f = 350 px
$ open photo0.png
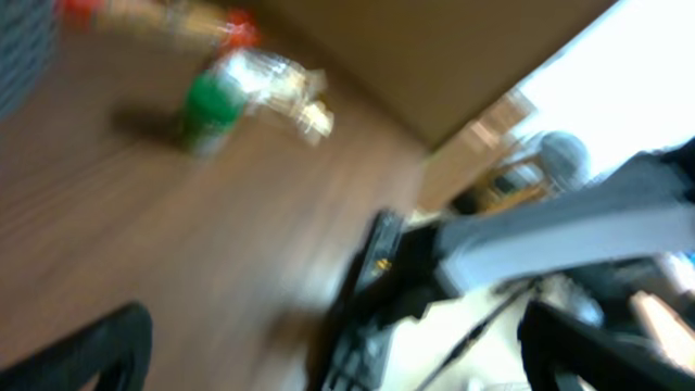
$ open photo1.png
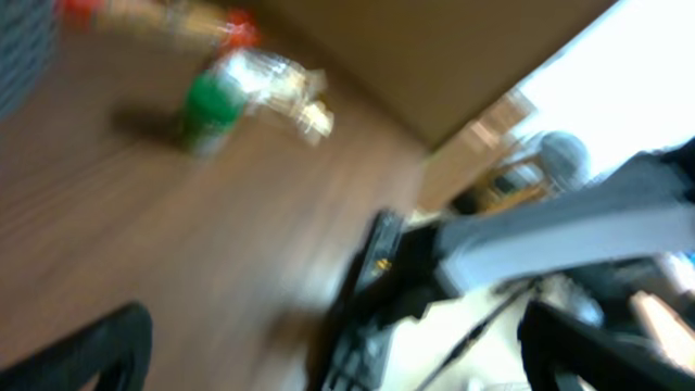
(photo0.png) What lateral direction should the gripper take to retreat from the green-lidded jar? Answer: Right
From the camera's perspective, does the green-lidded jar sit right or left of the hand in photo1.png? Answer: Left
